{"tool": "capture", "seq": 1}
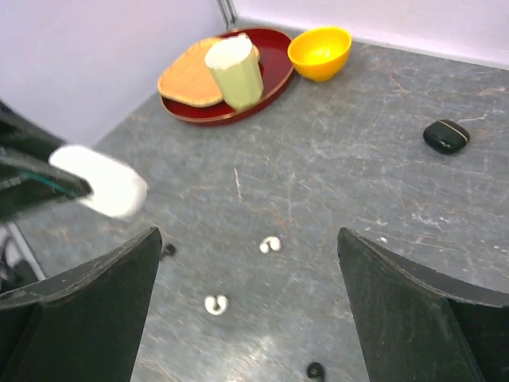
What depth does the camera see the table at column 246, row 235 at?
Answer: Around 44.5 centimetres.
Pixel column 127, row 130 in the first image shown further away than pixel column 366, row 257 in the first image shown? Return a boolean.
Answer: True
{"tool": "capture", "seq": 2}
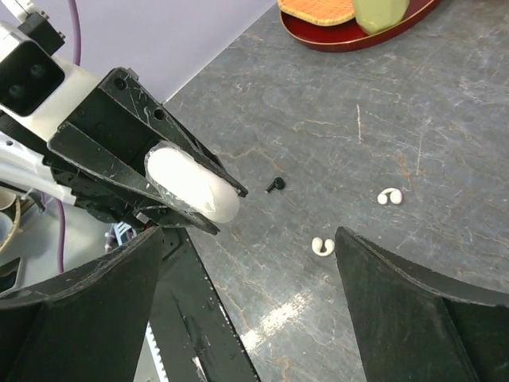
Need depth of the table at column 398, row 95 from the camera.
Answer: Around 44.1 centimetres.
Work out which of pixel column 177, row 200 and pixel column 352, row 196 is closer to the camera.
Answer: Pixel column 177, row 200.
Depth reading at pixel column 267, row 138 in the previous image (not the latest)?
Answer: Around 53.9 centimetres.
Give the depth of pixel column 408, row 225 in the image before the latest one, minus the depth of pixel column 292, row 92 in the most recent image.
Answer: -14.7 centimetres.
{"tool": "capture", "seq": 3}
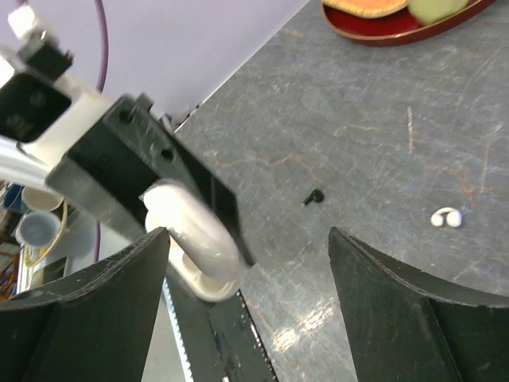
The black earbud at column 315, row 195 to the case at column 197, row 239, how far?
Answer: Around 29.2 centimetres.
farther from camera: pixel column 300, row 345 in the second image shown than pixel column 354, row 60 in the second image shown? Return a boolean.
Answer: False
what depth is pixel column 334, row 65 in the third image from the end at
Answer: Around 52.9 centimetres.
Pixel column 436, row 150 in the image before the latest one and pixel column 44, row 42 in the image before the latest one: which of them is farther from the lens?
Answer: Pixel column 436, row 150 in the image before the latest one.
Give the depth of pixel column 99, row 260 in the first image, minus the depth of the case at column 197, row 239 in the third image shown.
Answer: -5.0 centimetres.
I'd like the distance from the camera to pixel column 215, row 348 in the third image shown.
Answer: Around 42.1 centimetres.
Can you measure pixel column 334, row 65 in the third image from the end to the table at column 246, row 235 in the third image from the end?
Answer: Around 32.6 centimetres.
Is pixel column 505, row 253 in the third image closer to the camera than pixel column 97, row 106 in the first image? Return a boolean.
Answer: True
